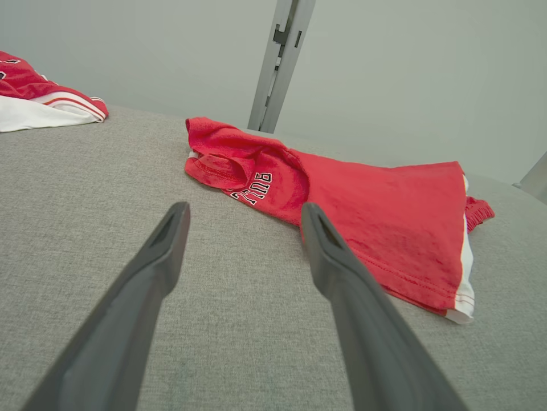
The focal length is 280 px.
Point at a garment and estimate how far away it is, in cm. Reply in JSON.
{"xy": [400, 210], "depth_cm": 23.9}
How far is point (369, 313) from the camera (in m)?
0.064
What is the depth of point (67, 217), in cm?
21.4
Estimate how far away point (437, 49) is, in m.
0.666
